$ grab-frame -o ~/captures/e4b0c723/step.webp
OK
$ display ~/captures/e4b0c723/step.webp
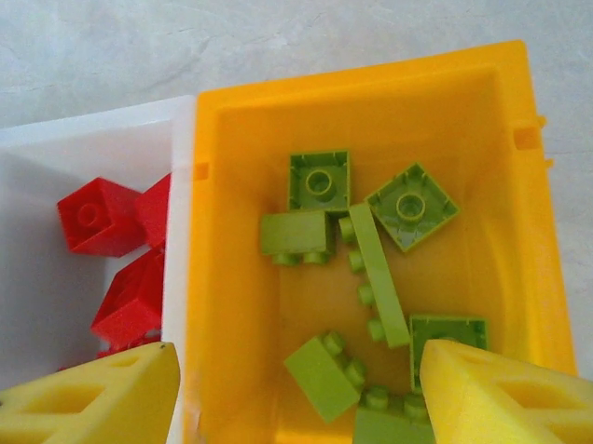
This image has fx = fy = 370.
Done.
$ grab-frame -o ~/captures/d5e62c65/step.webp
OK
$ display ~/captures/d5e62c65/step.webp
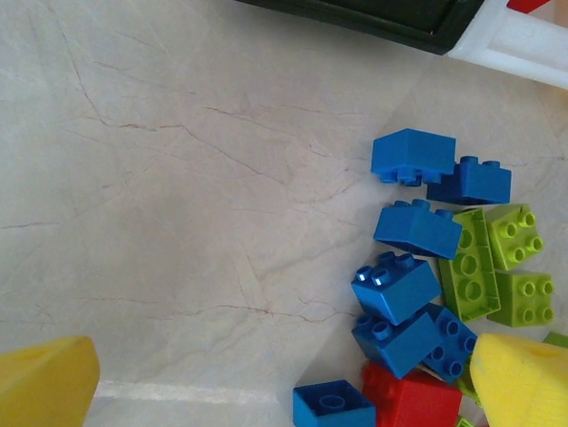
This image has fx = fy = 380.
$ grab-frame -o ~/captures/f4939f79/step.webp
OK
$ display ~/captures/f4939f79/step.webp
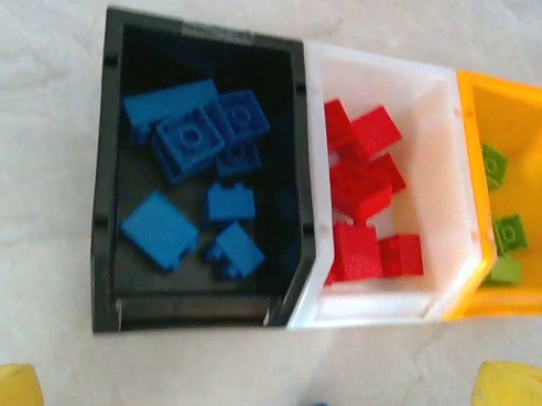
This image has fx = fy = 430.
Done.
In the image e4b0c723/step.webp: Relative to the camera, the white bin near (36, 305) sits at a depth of 0.190 m.
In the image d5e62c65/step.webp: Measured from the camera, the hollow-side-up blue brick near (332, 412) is 0.181 m away.
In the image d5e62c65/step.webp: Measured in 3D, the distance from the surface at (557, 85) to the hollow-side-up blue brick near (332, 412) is 0.232 m.
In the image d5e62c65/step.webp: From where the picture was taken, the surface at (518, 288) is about 0.224 m away.
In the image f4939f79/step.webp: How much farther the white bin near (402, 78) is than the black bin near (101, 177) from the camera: 0.099 m.
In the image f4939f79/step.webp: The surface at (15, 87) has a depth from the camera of 0.285 m.
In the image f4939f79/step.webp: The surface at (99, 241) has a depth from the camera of 0.207 m.
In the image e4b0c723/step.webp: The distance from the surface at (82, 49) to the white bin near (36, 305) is 0.206 m.
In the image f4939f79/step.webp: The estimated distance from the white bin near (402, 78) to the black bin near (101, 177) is 0.217 m.
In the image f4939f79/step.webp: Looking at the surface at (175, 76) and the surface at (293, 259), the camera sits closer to the surface at (293, 259).
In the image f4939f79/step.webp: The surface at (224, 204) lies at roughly 0.281 m from the camera.
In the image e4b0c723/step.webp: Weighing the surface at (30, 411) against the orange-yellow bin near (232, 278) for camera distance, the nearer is the surface at (30, 411).
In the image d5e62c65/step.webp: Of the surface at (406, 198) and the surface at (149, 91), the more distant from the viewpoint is the surface at (406, 198).
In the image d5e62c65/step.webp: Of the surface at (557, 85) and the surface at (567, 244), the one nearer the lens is the surface at (557, 85).
